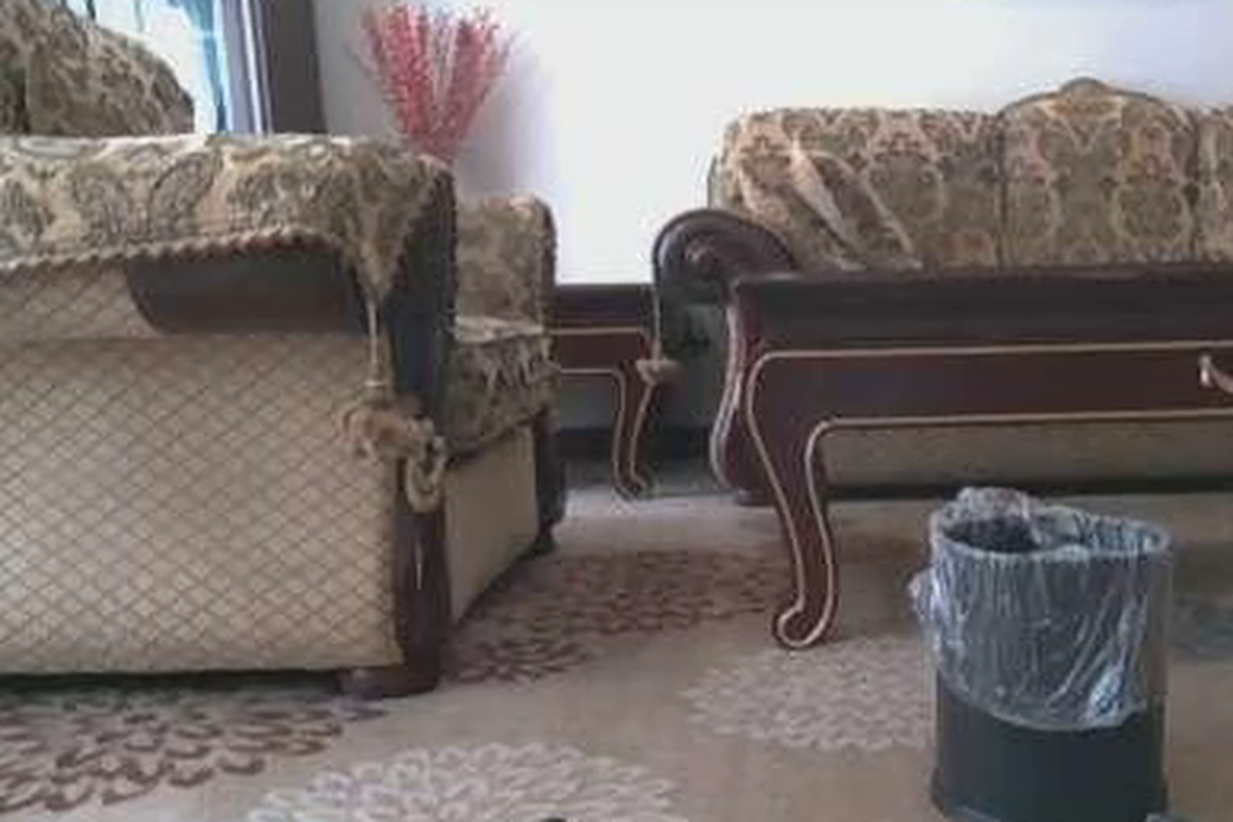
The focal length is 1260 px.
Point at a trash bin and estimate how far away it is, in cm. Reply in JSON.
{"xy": [1040, 603], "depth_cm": 106.9}
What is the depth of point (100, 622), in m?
1.496
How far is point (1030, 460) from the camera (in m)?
2.835
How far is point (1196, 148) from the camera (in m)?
3.323
